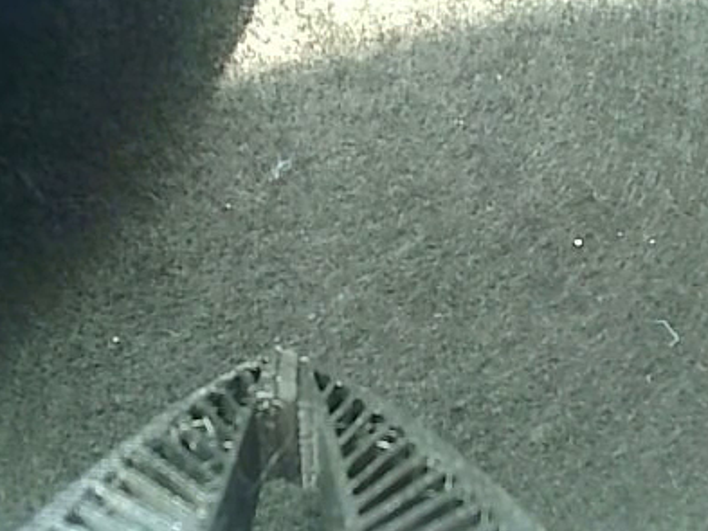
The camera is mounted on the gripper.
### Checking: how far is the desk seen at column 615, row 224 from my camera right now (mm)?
160 mm.

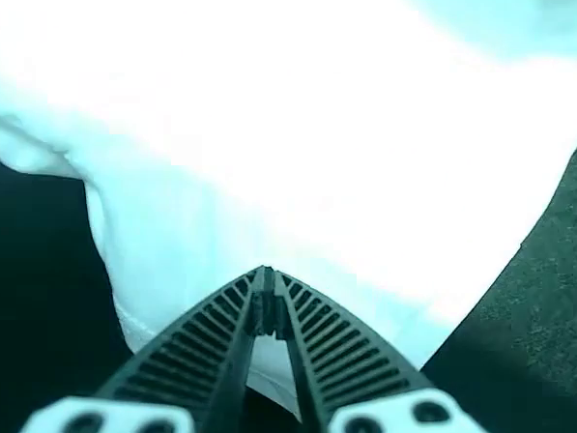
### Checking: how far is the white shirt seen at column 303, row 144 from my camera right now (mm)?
150 mm.

